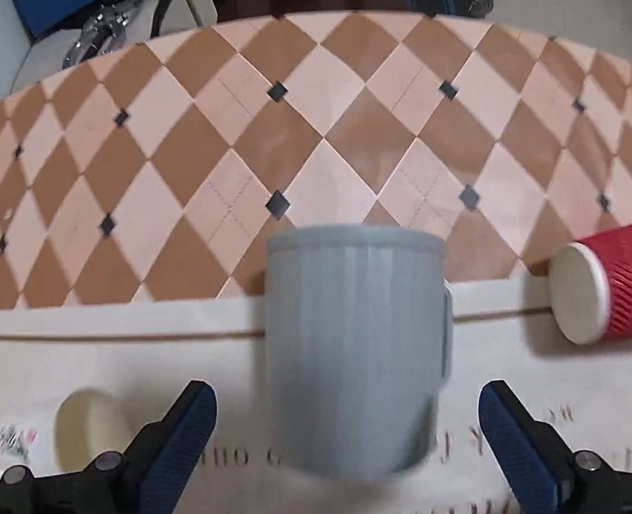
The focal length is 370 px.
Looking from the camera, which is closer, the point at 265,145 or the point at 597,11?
the point at 265,145

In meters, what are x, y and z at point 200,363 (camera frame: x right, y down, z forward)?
(-0.067, 0.060, 0.200)

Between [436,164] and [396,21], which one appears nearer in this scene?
[436,164]

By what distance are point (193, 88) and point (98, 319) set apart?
0.546ft

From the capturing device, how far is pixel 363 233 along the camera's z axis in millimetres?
131

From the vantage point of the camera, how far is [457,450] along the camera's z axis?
7.32 inches

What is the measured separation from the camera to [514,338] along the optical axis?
7.72 inches

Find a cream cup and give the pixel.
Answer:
[86,426]

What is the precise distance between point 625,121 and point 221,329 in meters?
0.35

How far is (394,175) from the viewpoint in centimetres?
21.5

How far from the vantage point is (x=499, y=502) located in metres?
0.18

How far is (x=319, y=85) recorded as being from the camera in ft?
0.74

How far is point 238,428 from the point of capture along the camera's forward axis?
19.3 centimetres

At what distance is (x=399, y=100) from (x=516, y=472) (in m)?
0.22

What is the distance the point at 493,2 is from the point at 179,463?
1.60 m

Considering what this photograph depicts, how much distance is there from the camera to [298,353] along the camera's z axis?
0.13 m

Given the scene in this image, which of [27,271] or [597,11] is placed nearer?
[27,271]

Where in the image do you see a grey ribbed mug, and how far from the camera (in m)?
(356, 348), 0.125 m

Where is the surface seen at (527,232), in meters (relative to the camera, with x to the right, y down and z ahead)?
(0.132, -0.018, 0.206)
